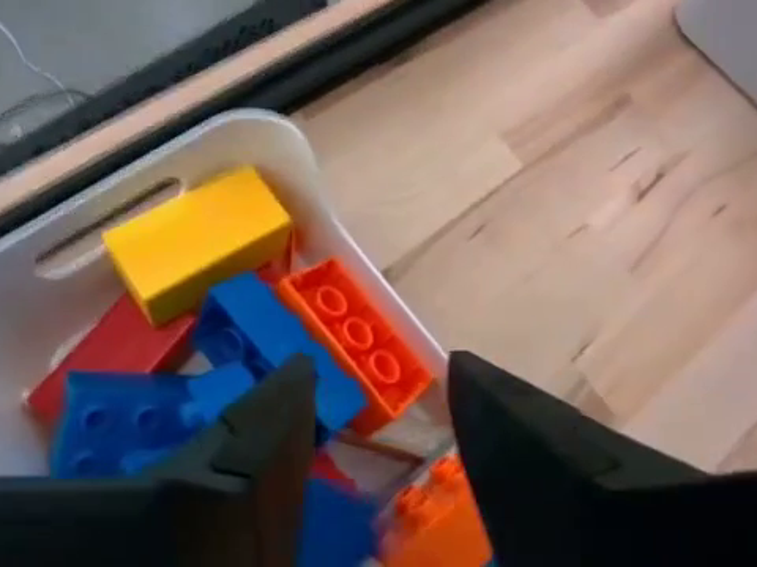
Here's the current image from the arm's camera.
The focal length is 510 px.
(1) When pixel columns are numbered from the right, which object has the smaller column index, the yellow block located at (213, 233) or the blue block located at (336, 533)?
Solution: The blue block.
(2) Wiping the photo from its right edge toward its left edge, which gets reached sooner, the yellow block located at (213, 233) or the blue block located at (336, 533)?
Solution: The blue block.
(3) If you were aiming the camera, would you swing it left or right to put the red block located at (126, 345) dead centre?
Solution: Left.
